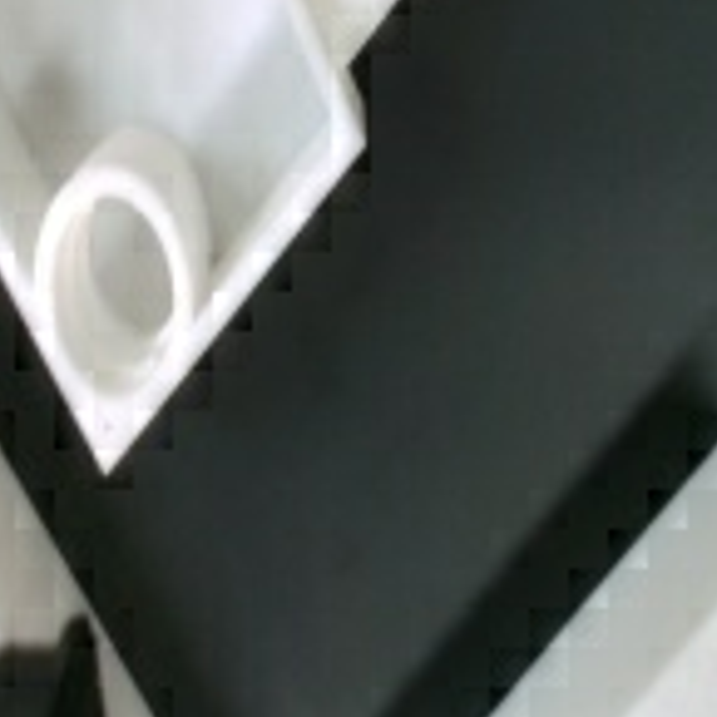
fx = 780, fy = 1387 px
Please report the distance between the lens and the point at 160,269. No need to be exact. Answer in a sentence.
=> That's 19 centimeters.
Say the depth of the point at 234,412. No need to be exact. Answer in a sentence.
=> It's 20 centimeters away.
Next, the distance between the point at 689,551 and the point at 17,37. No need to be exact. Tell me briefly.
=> Straight line: 18 centimeters.
